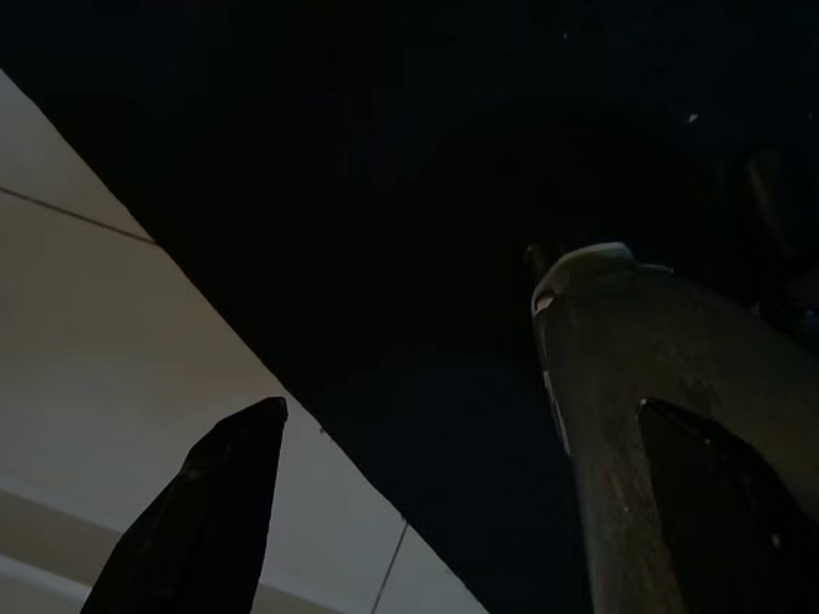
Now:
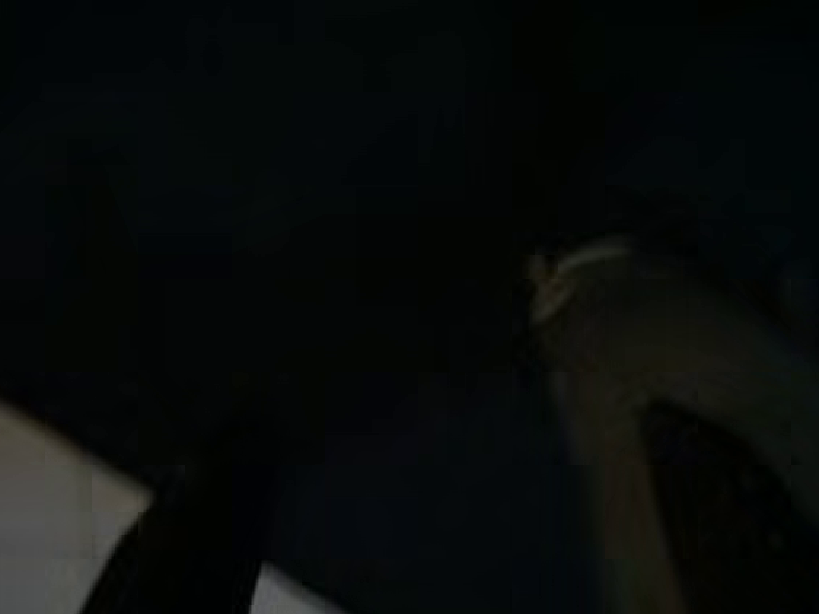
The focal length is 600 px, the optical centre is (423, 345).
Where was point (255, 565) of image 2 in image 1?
on the gripper
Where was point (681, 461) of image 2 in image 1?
on the gripper
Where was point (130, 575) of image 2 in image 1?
on the gripper
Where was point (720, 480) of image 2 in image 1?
on the gripper
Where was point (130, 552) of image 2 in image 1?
on the gripper
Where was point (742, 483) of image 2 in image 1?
on the gripper
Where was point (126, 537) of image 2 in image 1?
on the gripper
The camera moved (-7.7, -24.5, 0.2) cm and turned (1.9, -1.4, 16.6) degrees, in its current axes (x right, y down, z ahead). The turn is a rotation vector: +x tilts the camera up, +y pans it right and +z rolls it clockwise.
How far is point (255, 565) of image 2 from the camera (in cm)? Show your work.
In image 1: it moves with the camera, so can't triangulate
Estimated depth ≈ 8.9 cm
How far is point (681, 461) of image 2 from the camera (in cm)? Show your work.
In image 1: it moves with the camera, so can't triangulate
Estimated depth ≈ 9.2 cm
